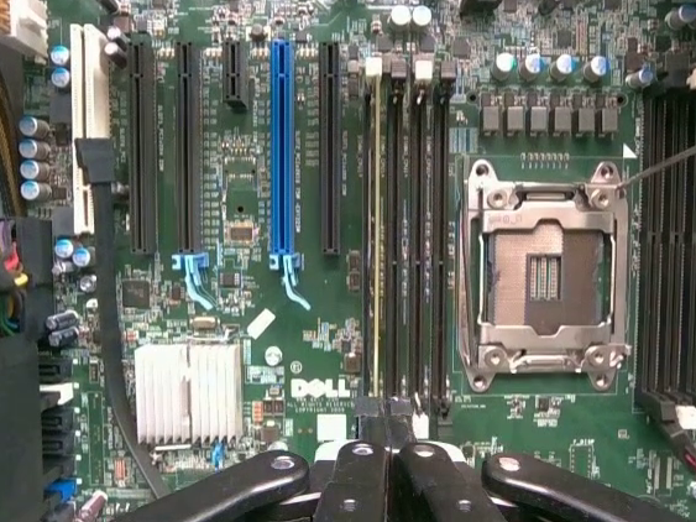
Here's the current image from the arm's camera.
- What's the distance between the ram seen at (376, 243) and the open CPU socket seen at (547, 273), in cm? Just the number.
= 8.0
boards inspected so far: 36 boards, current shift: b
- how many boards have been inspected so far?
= 36 boards
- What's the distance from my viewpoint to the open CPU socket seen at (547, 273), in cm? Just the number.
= 21.6
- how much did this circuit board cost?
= can't tell from a photo
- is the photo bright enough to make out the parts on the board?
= yes, it's well lit
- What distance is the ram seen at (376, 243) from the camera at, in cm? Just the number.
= 20.0
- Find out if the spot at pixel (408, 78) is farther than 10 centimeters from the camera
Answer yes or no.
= Yes
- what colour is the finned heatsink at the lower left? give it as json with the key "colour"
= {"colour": "white"}
